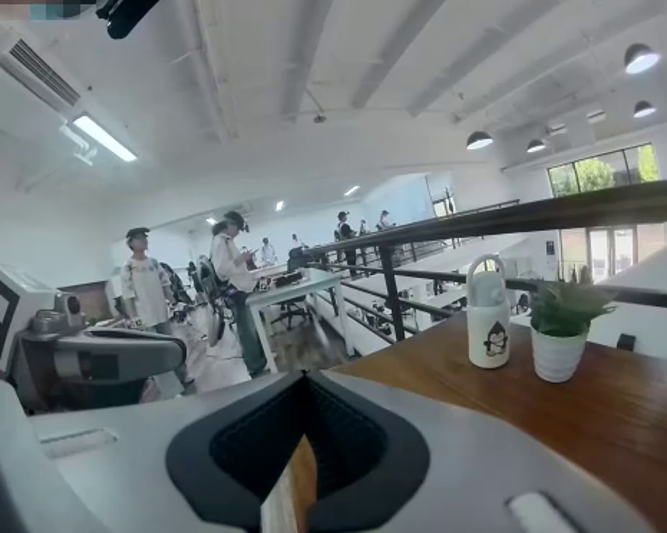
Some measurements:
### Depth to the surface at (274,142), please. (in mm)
About 3539 millimetres from the camera.

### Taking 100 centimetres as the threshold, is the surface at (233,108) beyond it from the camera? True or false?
true

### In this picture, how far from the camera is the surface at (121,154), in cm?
181.3 centimetres, roughly.

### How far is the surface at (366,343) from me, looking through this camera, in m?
It's roughly 1.825 metres from the lens.

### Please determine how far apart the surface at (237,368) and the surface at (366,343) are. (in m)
The distance is about 1.336 metres.

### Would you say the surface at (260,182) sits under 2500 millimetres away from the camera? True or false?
false

